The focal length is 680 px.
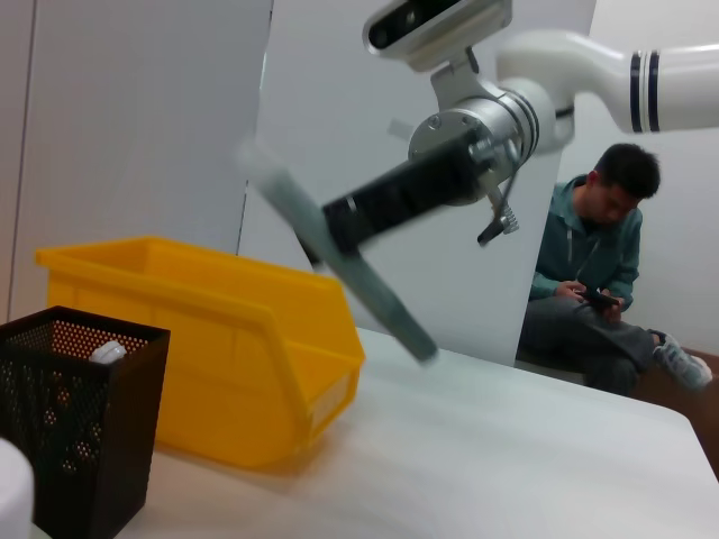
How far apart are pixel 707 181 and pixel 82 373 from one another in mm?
2853

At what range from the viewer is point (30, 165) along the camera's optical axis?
1.896 feet

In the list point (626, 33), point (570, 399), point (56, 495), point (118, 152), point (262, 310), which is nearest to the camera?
point (56, 495)

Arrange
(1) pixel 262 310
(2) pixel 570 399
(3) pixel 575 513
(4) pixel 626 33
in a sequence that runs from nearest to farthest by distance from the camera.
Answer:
1. (1) pixel 262 310
2. (3) pixel 575 513
3. (2) pixel 570 399
4. (4) pixel 626 33

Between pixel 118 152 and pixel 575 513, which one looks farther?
pixel 118 152

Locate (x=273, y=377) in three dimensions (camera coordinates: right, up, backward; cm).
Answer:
(-5.2, -7.0, -45.2)

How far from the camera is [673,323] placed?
2.836 m

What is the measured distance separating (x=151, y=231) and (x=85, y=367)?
0.453 meters

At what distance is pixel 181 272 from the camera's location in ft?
1.979

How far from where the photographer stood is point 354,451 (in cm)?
53.9

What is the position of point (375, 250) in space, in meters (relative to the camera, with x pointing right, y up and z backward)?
(0.033, 0.030, -0.932)

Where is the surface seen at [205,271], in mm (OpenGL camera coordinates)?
(-128, 1, -597)

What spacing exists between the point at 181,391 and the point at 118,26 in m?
0.366

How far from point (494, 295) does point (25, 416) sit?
662mm

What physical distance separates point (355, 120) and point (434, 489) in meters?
0.547

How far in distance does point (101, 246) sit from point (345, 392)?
0.226 m

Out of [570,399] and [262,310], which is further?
[570,399]

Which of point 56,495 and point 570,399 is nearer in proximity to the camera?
point 56,495

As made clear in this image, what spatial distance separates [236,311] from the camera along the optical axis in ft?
1.469

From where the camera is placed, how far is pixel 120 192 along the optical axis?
0.698 m

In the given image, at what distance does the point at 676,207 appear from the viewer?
2.763m

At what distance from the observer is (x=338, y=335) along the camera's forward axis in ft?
1.875

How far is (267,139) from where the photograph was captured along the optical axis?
3.099ft
